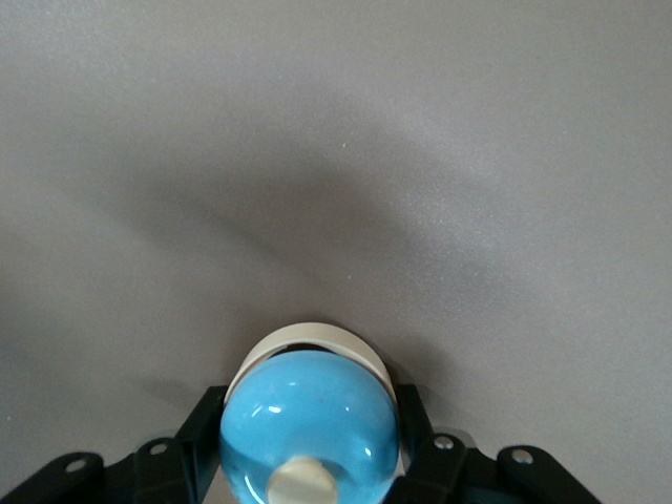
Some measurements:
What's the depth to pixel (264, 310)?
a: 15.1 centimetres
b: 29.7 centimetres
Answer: a
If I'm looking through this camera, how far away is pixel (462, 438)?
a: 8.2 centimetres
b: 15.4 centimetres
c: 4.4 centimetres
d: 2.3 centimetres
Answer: b
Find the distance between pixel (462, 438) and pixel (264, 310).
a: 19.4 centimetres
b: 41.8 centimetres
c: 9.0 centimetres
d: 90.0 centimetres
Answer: c
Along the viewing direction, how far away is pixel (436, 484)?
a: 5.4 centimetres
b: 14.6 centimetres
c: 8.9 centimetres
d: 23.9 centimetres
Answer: c
